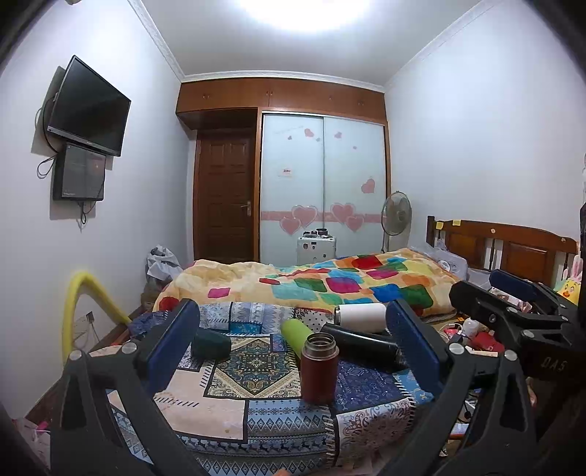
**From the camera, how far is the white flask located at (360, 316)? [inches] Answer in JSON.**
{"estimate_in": 20.5}

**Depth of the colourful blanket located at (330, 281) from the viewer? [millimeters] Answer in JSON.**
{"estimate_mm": 1049}

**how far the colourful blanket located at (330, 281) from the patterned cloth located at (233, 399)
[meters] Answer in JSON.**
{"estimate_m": 0.798}

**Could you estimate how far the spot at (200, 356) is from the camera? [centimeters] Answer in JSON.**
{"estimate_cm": 39.8}

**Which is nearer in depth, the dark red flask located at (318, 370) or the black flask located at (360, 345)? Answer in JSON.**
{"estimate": "dark red flask"}

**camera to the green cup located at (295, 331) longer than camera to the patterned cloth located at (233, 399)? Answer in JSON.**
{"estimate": true}

